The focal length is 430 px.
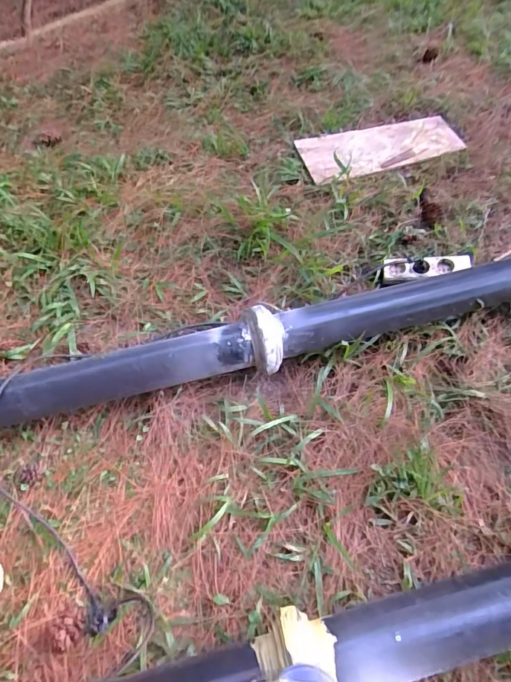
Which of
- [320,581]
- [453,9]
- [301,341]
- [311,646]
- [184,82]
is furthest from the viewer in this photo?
[453,9]

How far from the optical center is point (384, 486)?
725mm

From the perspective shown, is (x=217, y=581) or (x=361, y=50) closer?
(x=217, y=581)

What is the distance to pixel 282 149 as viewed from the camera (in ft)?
4.282

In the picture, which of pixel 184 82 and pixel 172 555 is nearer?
pixel 172 555

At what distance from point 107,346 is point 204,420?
0.287 metres

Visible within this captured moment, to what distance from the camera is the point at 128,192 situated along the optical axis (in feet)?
3.830

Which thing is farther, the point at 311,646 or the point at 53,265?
the point at 53,265

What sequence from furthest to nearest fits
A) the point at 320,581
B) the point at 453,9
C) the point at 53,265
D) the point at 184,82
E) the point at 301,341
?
the point at 453,9 > the point at 184,82 > the point at 53,265 > the point at 301,341 > the point at 320,581

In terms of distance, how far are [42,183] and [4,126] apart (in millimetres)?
425

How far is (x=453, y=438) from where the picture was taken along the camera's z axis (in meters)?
0.804

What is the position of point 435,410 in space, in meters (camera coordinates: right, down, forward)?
(0.330, 0.127, 0.789)

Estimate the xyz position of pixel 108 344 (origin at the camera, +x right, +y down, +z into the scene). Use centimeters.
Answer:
(-31.6, 0.7, 92.4)

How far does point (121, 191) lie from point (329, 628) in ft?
3.634

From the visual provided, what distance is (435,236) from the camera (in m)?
1.069

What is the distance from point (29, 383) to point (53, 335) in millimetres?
171

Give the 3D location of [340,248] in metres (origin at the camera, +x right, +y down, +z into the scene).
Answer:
(0.208, -0.227, 1.051)

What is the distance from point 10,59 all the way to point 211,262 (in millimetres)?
1608

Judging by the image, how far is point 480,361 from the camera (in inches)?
33.76

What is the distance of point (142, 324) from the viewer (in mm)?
981

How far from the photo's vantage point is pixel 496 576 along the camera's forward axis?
22.50 inches

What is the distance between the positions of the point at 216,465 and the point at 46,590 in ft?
1.055

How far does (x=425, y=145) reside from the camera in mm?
1276
